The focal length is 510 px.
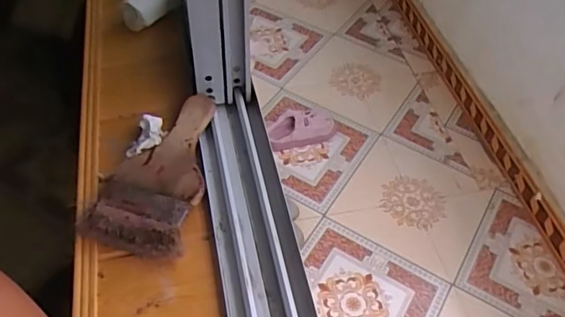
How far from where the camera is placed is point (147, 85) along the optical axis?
0.633m

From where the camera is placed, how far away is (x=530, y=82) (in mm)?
1560

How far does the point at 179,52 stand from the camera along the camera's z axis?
67.3 centimetres

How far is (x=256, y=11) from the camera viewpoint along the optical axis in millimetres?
2344

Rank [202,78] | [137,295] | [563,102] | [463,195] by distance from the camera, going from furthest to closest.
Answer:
1. [463,195]
2. [563,102]
3. [202,78]
4. [137,295]

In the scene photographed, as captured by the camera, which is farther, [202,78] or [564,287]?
[564,287]

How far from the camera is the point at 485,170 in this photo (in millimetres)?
1702

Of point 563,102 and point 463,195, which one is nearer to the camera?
point 563,102

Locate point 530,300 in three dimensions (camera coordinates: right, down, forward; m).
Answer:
(0.680, 0.391, 1.402)

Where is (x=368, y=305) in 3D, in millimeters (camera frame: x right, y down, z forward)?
(234, 401, 1387)

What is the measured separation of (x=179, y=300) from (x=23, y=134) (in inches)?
60.74

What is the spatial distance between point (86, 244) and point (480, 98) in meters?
1.589

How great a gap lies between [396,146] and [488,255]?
0.474 meters

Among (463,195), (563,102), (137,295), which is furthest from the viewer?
(463,195)

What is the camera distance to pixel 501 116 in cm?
167.6

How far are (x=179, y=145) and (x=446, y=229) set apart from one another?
1212 mm

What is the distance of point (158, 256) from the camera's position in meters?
0.456

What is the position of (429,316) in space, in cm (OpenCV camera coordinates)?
(39.6, 42.5, 137.0)

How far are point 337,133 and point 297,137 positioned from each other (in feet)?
0.487

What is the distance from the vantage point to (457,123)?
182.0 centimetres

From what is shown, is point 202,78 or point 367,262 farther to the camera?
point 367,262

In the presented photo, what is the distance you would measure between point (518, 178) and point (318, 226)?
0.659 metres

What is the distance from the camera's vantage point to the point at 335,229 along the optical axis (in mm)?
1542
